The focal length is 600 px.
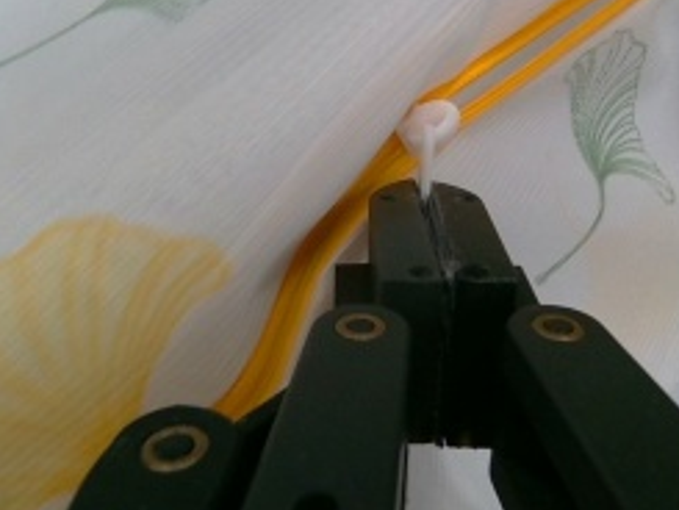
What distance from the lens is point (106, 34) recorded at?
0.13 meters

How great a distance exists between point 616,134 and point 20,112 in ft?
0.50

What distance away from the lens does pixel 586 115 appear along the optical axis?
169mm

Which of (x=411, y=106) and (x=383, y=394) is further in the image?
(x=411, y=106)

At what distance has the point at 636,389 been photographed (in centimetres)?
6.0

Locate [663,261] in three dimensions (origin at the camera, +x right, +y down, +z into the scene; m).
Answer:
(0.092, 0.002, 0.167)

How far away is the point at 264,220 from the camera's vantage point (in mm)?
106

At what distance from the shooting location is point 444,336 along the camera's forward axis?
0.08 meters

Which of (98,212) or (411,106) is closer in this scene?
(98,212)

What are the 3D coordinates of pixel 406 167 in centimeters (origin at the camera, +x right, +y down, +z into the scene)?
(1.4, -1.9, 12.7)

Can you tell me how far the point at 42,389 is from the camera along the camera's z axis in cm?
10.5

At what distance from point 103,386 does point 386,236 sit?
2.22 inches

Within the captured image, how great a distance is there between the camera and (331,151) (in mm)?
110

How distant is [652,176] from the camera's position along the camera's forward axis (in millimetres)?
173

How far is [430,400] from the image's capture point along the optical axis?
0.08 meters

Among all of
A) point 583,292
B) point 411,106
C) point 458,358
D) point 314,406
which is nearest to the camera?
point 314,406

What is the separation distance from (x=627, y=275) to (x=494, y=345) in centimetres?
9.8

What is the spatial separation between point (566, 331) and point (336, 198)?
59mm

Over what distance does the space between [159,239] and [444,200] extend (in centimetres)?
4.9

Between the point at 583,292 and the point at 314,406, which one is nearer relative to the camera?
the point at 314,406

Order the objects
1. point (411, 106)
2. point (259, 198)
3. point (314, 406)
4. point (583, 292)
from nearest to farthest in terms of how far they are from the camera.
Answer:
point (314, 406)
point (259, 198)
point (411, 106)
point (583, 292)

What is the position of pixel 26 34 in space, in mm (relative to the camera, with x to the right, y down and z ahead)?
(-63, -45, 121)
